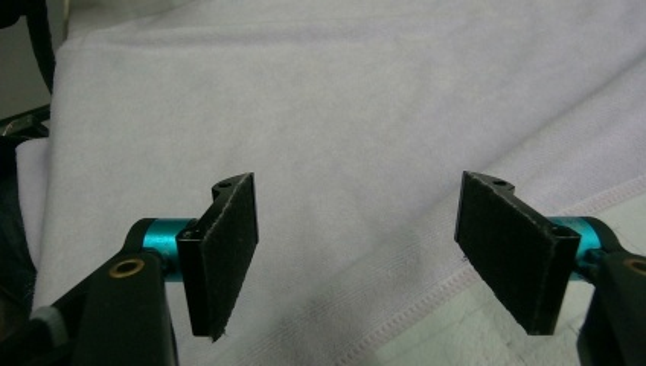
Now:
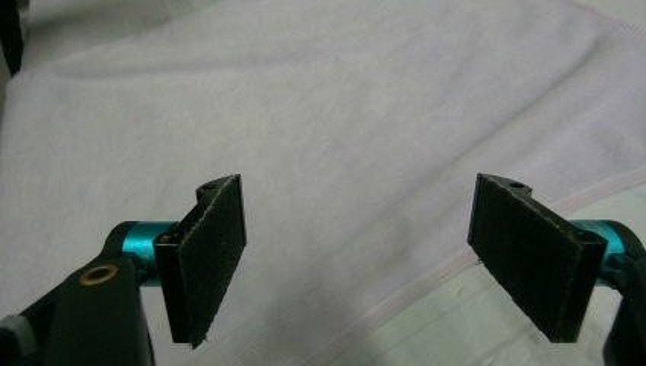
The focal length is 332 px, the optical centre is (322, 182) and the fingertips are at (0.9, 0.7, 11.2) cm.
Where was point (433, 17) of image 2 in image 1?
[490, 2]
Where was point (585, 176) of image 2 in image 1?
out of view
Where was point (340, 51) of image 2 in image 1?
[400, 29]
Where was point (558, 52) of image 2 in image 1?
[624, 39]
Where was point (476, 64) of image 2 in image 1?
[539, 48]
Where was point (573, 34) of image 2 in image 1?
[637, 22]
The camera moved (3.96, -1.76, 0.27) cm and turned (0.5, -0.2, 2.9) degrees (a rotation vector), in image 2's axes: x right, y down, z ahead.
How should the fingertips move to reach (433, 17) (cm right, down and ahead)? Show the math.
Match in image 1: (490, 2)
Lens distortion: small
Corrected for the turn = (490, 2) rotated by (-0.5, 0.2, -2.9) degrees = (481, -3)
Disparity in x = 481 - 433 = 48 px
Pixels from centre = 481 - 322 = 159 px
Depth = (focal length * move right - pixels from centre * move ahead) / disparity = (332 * 3.96 - 159 * 0.27) / 48 = (1314.72 - 42.93) / 48 = 1271.79 / 48 = 26.5 cm
Right of the camera = (x - centre x) * depth / focal length = (433 - 322) * 26.5 / 332 = 8.9 cm
Down from the camera = (y - centre y) * depth / focal length = (17 - 182) * 26.5 / 332 = -13.2 cm
Offset = (right, down, depth) - fingertips = (8.9, -13.2, 26.5) - (0.9, 0.7, 11.2) = (8.0, -13.9, 15.3) cm
Is that point where the fingertips would close? no
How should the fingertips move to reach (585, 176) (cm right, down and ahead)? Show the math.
Match in image 1: out of view, so can't triangulate
Depth by eye ~ 16.0 cm
Right of the camera = (x - centre x) * depth / focal length = (585 - 322) * 16.0 / 332 = 12.7 cm
Down from the camera = (y - centre y) * depth / focal length = (176 - 182) * 16.0 / 332 = -0.3 cm
Offset = (right, down, depth) - fingertips = (12.7, -0.3, 16.0) - (0.9, 0.7, 11.2) = (11.8, -1.0, 4.8) cm
Is that point where the fingertips would close? no
